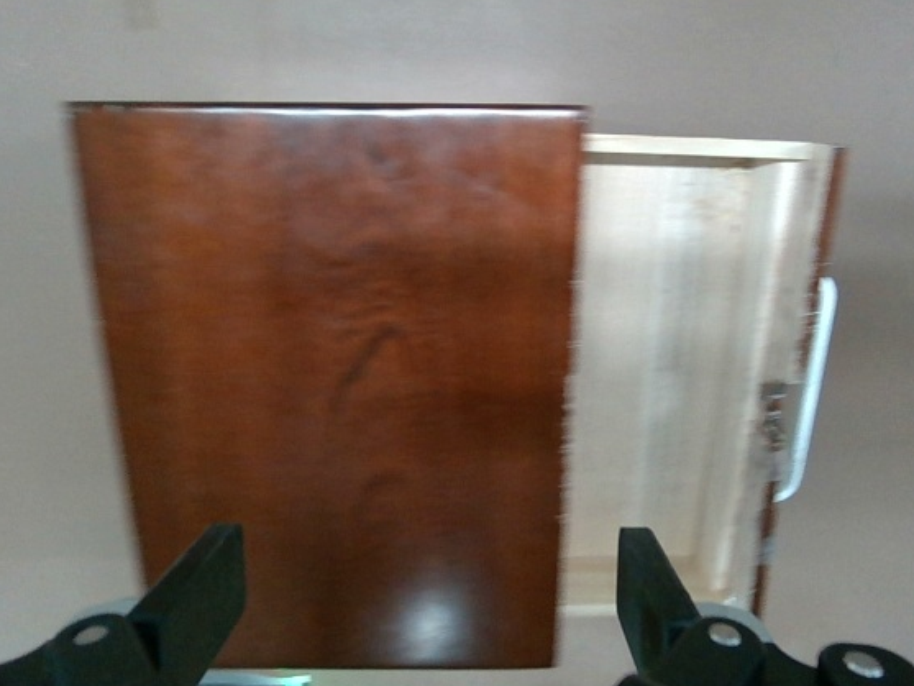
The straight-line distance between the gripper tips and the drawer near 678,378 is 32.3 centimeters.
